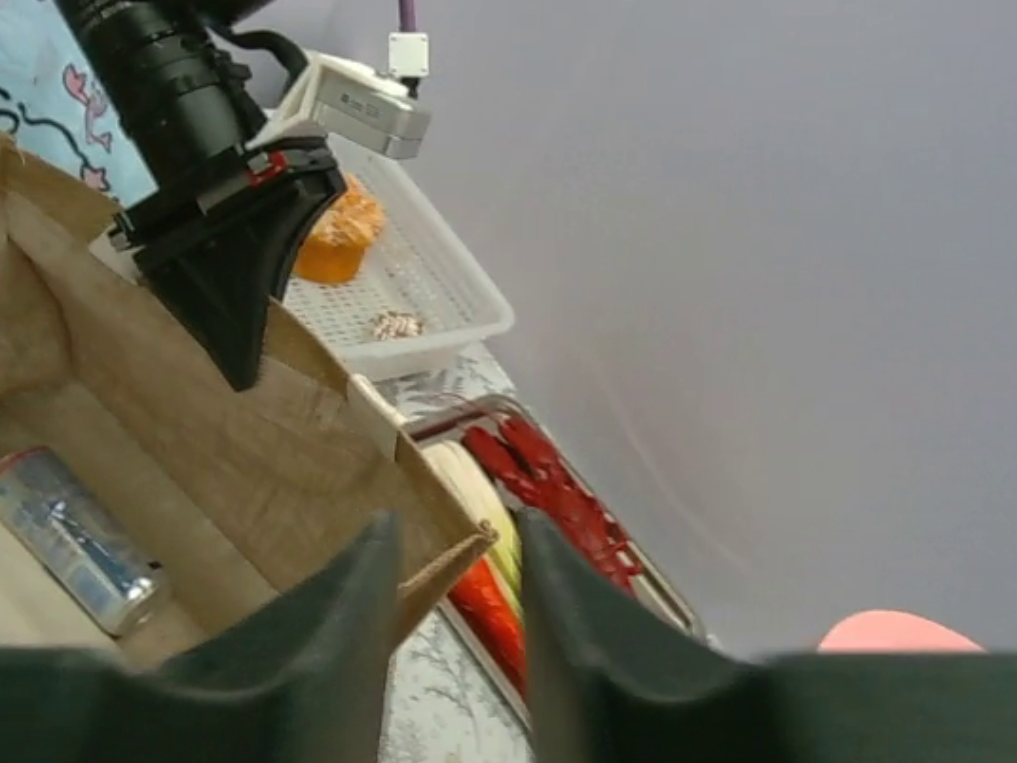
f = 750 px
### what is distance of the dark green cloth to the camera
I don't see the dark green cloth anywhere in the frame.

### Width across the slim silver drink can, please.
Something like 4.9 centimeters.

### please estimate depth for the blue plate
This image doesn't seem to have a blue plate in it.

### Do you see a white slotted basket anywhere?
Yep

